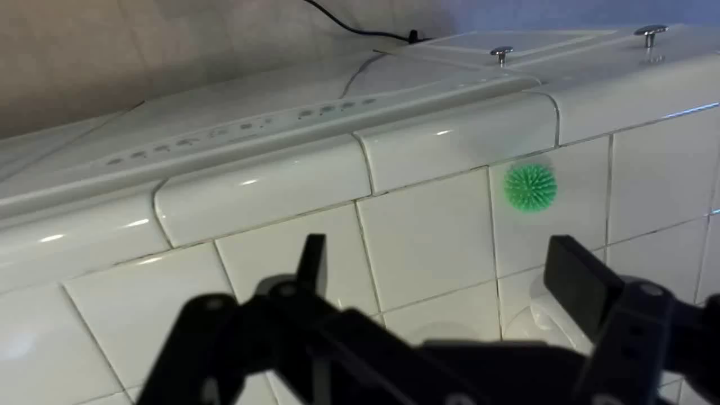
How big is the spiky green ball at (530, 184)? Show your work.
True size ≈ 3.7 cm
Endpoints: (530, 164), (530, 211)
Apparent size = 211 − 164 = 47 px
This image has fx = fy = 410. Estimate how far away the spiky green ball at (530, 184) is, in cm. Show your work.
Distance from the camera = focal length × true size ÷ apparent size = 410 × 3.7 ÷ 47 = 32.3 cm
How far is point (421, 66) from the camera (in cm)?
58.4
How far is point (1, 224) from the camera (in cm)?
29.3
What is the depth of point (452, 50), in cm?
69.2
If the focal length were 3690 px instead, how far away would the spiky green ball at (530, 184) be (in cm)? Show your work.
Distance from the camera = focal length × true size ÷ apparent size = 3690 × 3.7 ÷ 47 = 290.5 cm
